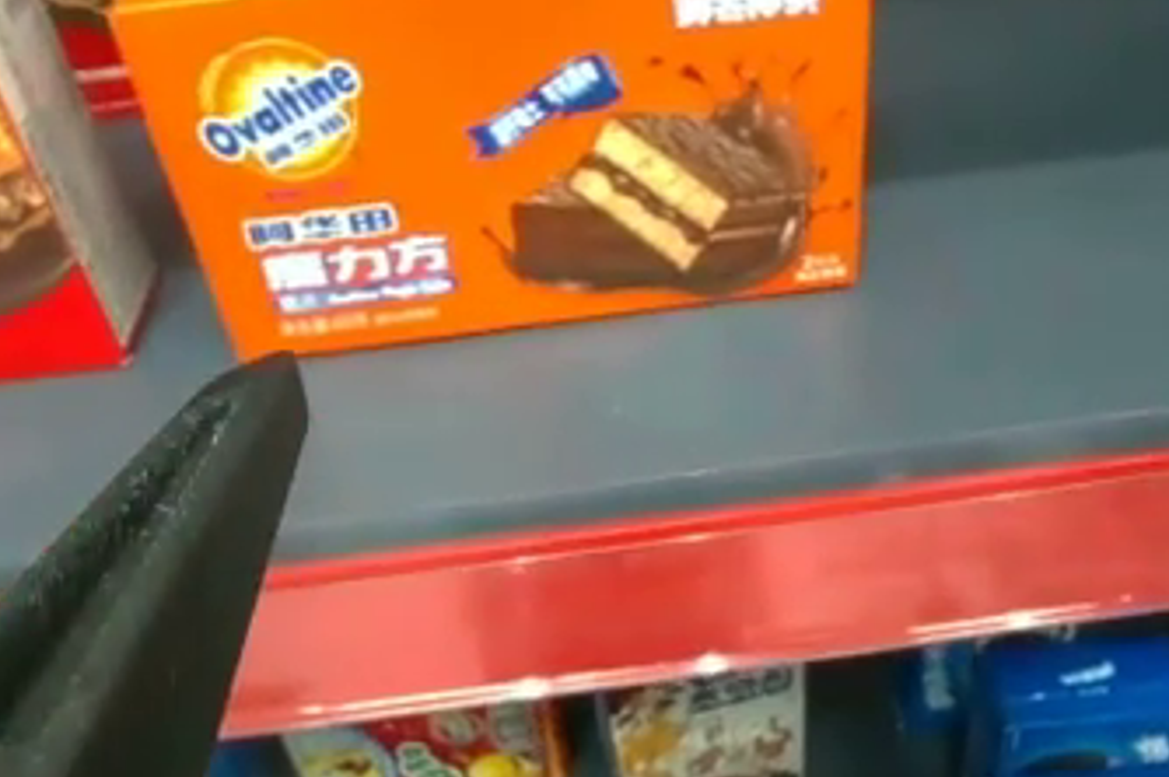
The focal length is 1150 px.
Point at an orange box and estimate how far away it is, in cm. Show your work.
Pixel: (505, 117)
Edge pixels: (161, 161), (867, 80)
Size in the image = √((867 − 161)² + (161 − 80)²) = 711 px
True size ≈ 17.1 cm
Distance from the camera = focal length × true size / size in the image = 1150 × 17.1 / 711 = 27.7 cm
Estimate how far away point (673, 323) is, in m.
0.32
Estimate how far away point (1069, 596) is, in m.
0.28
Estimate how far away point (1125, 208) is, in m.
0.35
